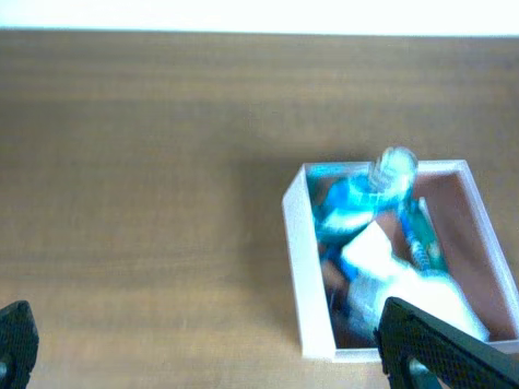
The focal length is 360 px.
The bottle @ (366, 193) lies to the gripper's right.
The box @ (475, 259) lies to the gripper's right.
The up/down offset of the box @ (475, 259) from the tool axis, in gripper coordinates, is 16.3 centimeters down.
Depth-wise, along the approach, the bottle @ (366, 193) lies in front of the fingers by 22.7 centimeters.
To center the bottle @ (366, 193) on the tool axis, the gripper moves 14.6 centimeters right and 7.4 centimeters down.
